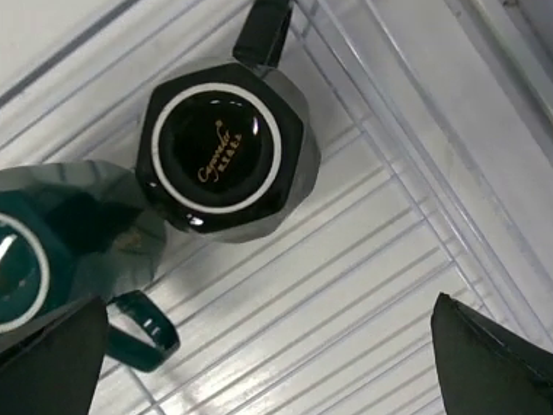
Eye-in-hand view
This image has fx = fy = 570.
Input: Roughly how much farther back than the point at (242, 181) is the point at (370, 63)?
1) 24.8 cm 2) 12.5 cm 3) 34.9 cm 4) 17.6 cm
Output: 2) 12.5 cm
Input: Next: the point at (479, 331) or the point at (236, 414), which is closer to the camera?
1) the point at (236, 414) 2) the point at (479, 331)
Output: 2) the point at (479, 331)
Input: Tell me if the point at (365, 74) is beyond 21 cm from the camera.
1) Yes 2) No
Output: 1) Yes
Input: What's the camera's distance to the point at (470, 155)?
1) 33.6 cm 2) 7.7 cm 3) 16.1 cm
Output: 1) 33.6 cm
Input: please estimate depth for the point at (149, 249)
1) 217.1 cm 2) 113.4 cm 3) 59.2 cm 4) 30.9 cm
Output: 4) 30.9 cm
